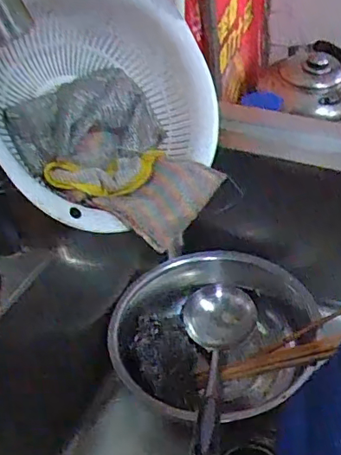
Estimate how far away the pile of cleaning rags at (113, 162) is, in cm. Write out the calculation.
Edge pixels: (23, 100), (178, 254)
Real size ≈ 20.5 cm
Apparent size = √((178 - 23)² + (254 - 100)²) = 218 px
Focal length ≈ 520 px
Depth = focal length · real size / apparent size = 520 · 20.5 / 218 = 48.9 cm
